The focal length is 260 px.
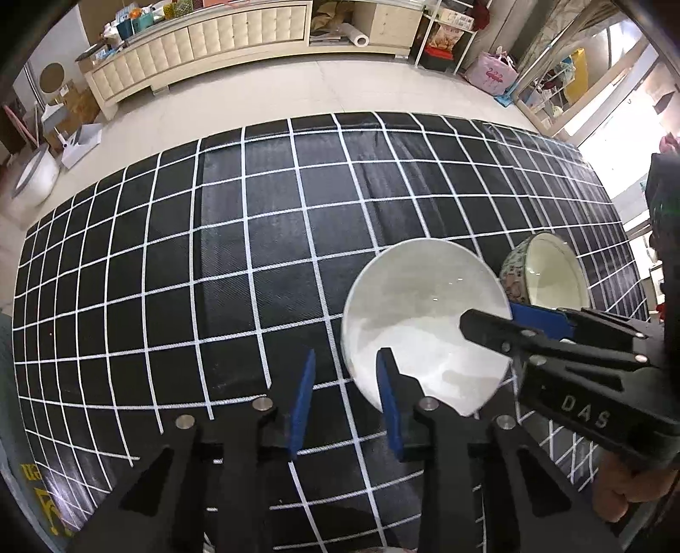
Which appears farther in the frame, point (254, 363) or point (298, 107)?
point (298, 107)

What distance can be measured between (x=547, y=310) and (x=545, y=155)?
0.38m

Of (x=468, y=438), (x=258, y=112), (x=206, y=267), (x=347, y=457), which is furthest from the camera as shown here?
(x=258, y=112)

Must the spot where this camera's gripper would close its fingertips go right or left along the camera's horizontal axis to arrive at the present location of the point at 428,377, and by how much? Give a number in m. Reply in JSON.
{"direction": "right", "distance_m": 0.063}

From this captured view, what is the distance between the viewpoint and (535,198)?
266mm

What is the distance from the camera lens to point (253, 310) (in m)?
0.18

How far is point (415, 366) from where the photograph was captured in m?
0.18

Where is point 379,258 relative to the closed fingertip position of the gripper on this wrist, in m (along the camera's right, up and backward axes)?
(0.020, 0.050, -0.014)

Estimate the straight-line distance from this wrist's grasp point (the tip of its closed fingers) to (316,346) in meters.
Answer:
0.06

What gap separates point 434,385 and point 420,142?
0.25 m

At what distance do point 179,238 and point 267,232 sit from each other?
0.08 m

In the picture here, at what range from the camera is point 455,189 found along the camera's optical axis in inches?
9.57

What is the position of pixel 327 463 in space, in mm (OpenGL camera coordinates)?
(-12, -130, -159)

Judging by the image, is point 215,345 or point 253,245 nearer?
point 215,345

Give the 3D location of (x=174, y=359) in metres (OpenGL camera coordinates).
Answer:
(-0.130, -0.056, -0.164)

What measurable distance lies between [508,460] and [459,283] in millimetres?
134

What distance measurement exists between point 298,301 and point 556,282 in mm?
250

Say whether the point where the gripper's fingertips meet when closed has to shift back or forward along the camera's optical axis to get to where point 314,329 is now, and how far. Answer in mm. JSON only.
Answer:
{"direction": "forward", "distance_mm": 56}

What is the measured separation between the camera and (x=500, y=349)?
0.11 metres

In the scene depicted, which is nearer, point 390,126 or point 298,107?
point 390,126

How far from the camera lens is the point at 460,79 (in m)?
1.11

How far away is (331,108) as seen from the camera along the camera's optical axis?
2.765 feet

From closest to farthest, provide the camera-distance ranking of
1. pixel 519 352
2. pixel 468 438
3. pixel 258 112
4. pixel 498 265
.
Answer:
pixel 468 438, pixel 519 352, pixel 498 265, pixel 258 112

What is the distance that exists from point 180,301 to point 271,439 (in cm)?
15.9

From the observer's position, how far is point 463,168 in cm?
25.5

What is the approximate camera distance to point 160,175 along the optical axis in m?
0.20

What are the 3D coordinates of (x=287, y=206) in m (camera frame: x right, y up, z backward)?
(-0.048, 0.067, -0.211)
